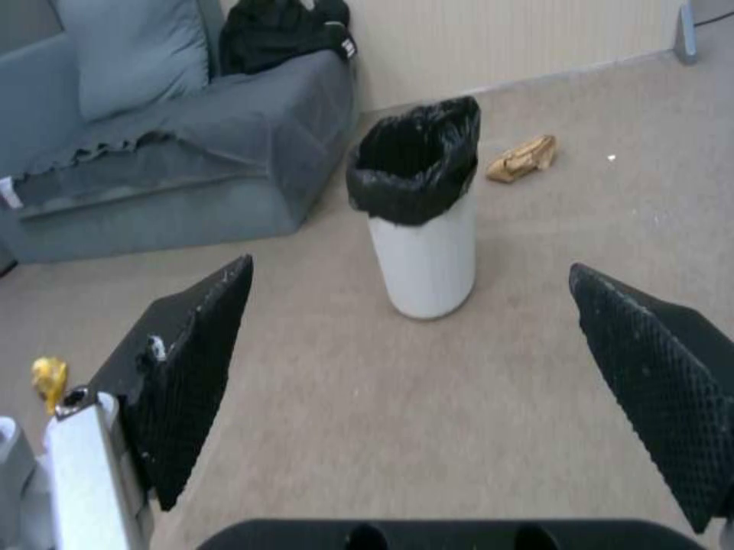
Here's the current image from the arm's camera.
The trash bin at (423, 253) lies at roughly 68 cm from the camera.
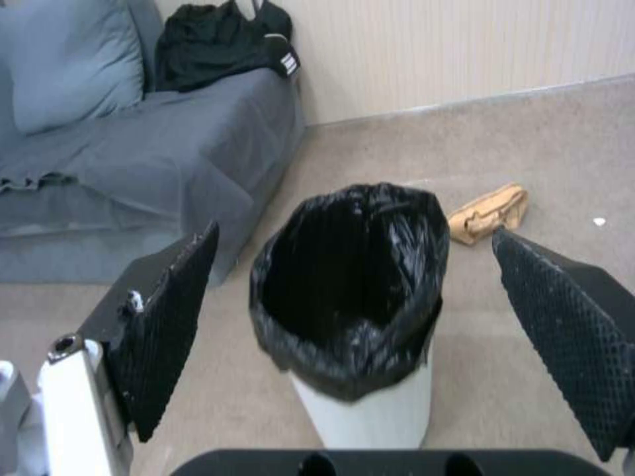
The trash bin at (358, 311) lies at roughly 58 cm from the camera.
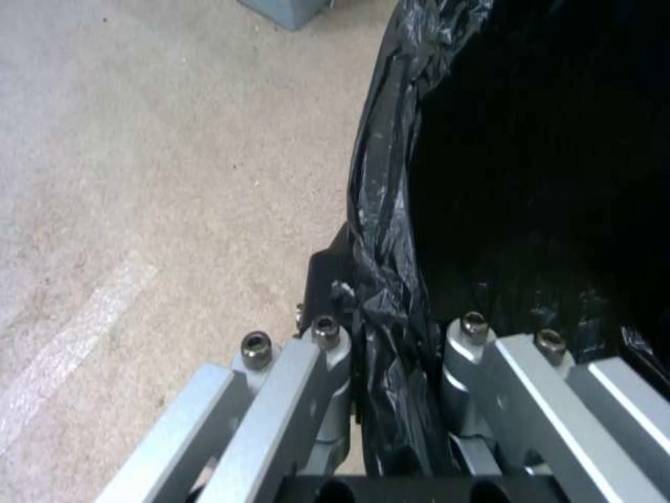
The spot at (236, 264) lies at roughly 32 cm from the camera.
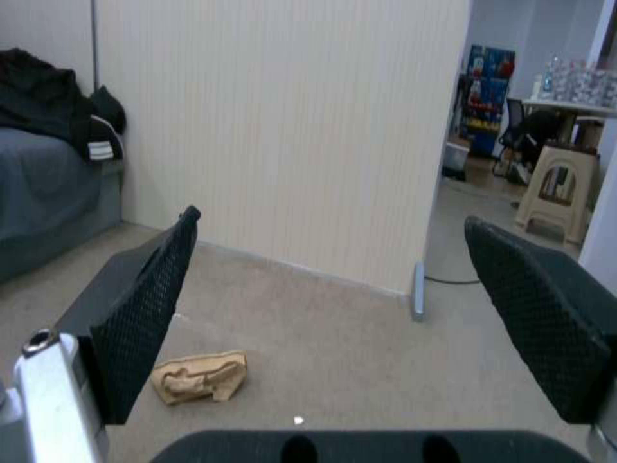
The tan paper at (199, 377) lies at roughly 64 cm from the camera.
